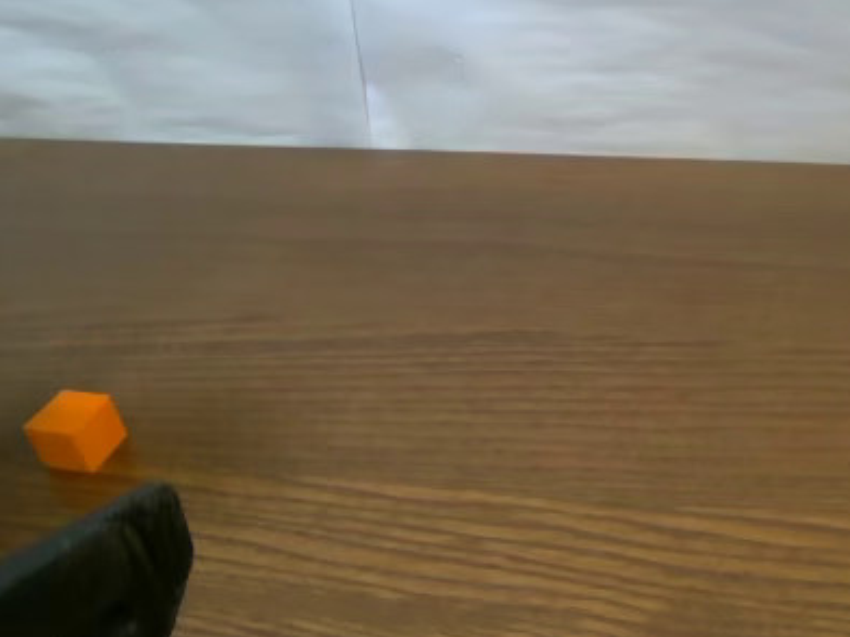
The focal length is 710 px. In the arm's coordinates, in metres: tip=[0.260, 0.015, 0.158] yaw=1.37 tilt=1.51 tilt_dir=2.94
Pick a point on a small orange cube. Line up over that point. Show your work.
Small orange cube: pixel (74, 430)
Where the gripper would land: below the image
Error right in the image ≈ -0.215 m
Error up in the image ≈ 0.172 m
Image right, in the arm's axes = (cos(yaw), sin(yaw)) = (cos(1.37), sin(1.37)) = (0.199, 0.980)
Image up, in the arm's axes = (-sin(yaw), cos(yaw)) = (-0.980, 0.199)
Move = error right × image right + error up × image up = -0.215 × (0.199, 0.980) + 0.172 × (-0.980, 0.199) = (-0.211, -0.176) m
New position = tip + move = (0.260, 0.015) + (-0.211, -0.176) = (0.049, -0.161) m
Length of the move = √((-0.211)² + (-0.176)²) = 0.275 m
Lined up before the move (within 0.02 m)? 0.275 ≥ 0.02, so no
